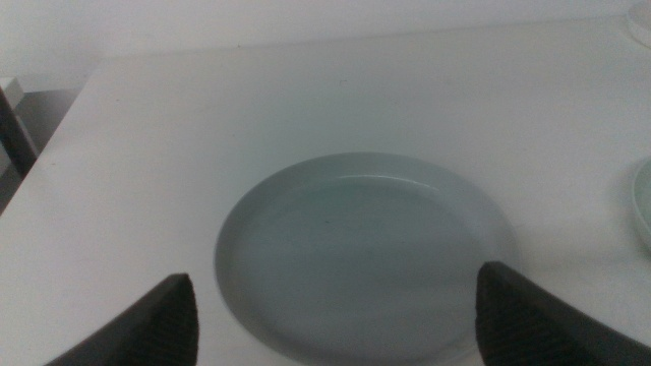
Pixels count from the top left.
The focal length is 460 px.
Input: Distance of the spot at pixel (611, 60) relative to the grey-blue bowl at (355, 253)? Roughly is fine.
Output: 43 cm.
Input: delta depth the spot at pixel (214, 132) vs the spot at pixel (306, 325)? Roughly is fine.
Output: 17 cm.
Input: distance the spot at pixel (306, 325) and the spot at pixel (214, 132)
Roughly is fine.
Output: 24 cm.
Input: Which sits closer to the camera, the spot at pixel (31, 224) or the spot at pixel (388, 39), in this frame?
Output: The spot at pixel (31, 224).
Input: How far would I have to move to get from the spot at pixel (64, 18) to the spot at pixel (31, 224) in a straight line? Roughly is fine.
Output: 33 cm.
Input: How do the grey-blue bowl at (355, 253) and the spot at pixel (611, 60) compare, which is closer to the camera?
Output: The grey-blue bowl at (355, 253).
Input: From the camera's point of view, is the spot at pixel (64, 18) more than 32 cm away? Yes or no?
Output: Yes.
